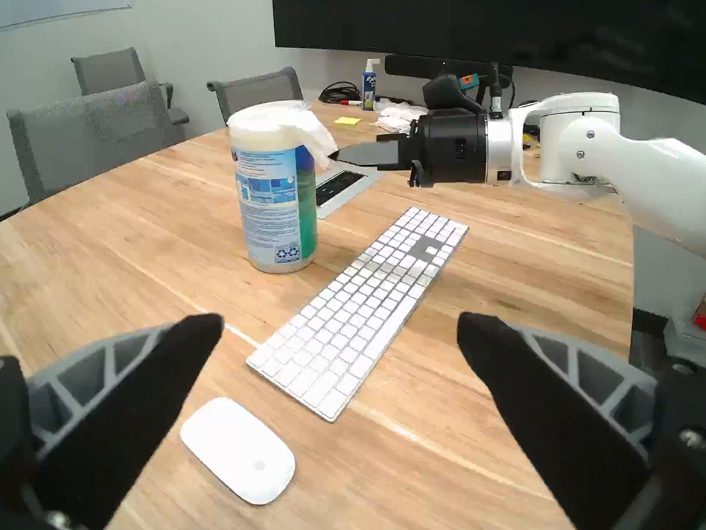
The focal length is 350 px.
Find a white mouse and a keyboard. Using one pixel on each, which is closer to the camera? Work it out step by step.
White mouse: at (233, 444), depth ≈ 28.3 cm
Keyboard: at (324, 353), depth ≈ 37.8 cm
Comparison: 28.3 < 37.8
Answer: white mouse
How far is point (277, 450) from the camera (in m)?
0.283
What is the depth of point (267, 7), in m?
1.640
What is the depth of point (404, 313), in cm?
43.3
